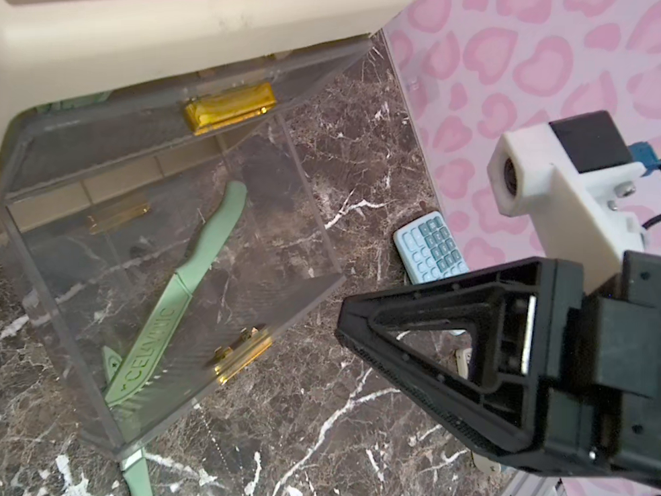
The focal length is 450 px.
Operator: Checking: how far is the point at x=123, y=19 from the point at x=310, y=28? I need it in centimeters. Return JSON.
Robot: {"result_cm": 8.7}
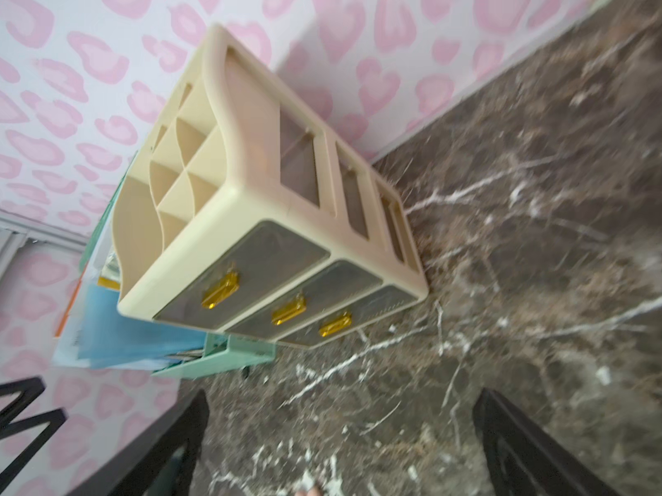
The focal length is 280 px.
Operator: Checking: how far is the point at x=409, y=58 from the point at x=79, y=175? I need it in centimeters. Return JSON.
Robot: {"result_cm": 61.9}
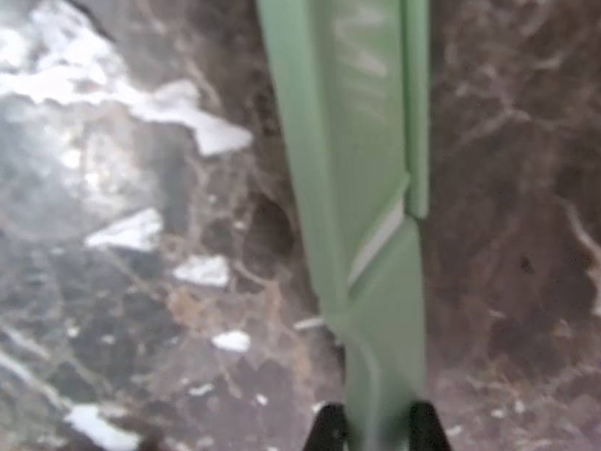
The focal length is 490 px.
Operator: Checking: how far is the point at x=51, y=162 from the point at x=487, y=447? I need it in centimeters. Return JSON.
Robot: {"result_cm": 11.7}
